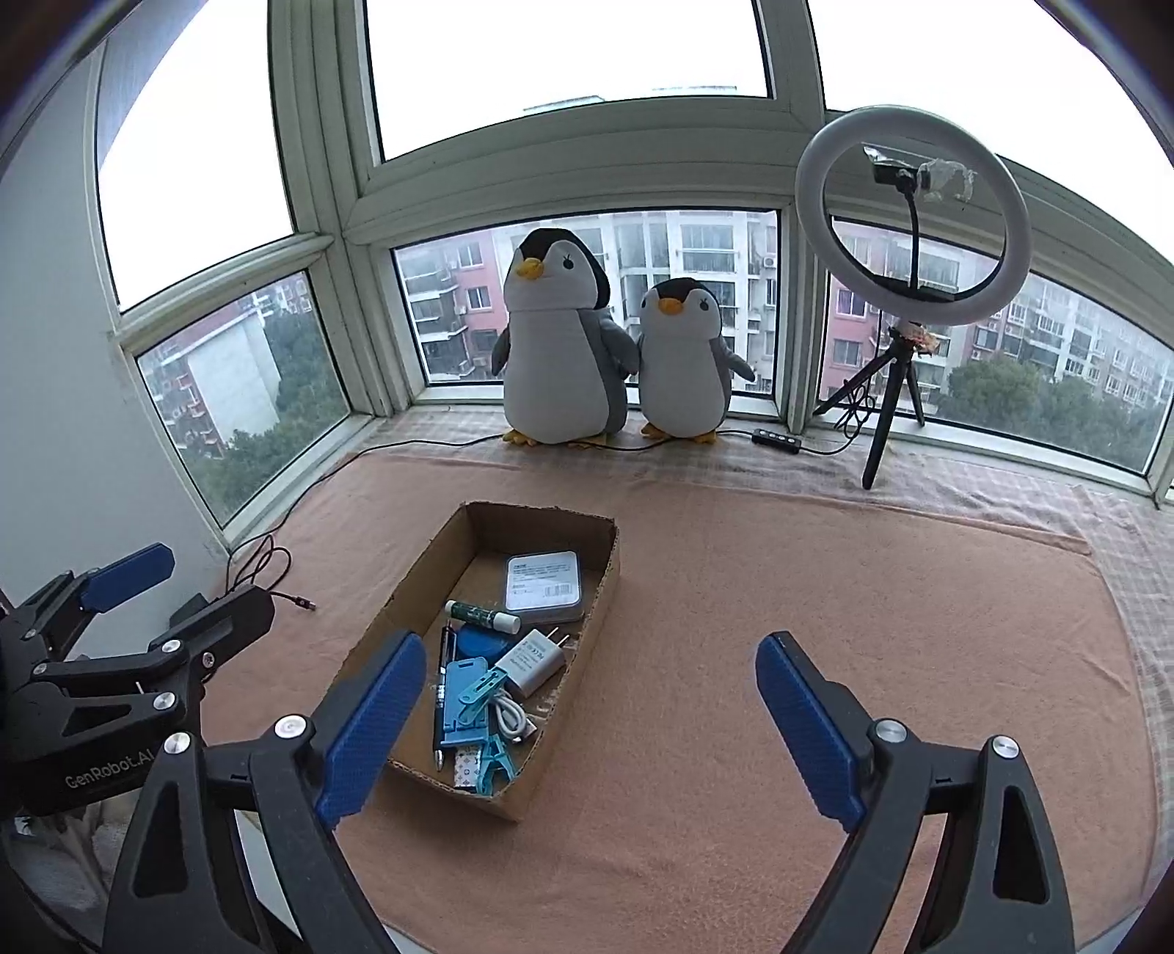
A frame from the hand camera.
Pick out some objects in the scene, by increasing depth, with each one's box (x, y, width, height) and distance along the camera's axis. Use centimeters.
- blue plastic clip: [476, 733, 41, 63]; 28.5 cm
- white coiled cable: [489, 688, 47, 54]; 30.5 cm
- blue plastic clip: [457, 667, 50, 60]; 31.3 cm
- white power adapter: [494, 629, 72, 69]; 34.1 cm
- green glue stick: [445, 600, 76, 35]; 36.9 cm
- brown cardboard box: [335, 502, 284, 318]; 45.8 cm
- penguin plush toy: [638, 277, 117, 166]; 53.5 cm
- penguin plush toy: [491, 227, 148, 218]; 56.4 cm

